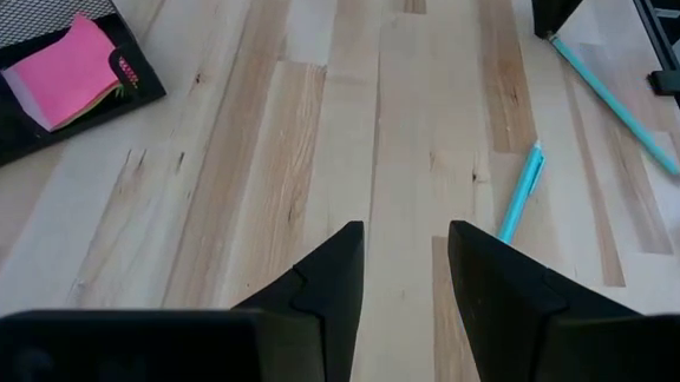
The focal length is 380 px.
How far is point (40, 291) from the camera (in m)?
0.222
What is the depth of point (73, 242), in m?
0.238
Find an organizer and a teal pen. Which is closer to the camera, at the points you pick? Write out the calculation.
Organizer: pixel (37, 10), depth ≈ 28.8 cm
Teal pen: pixel (622, 112), depth ≈ 33.3 cm
Depths: 28.8 < 33.3
Closer to the camera: organizer
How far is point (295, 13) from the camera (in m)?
0.356
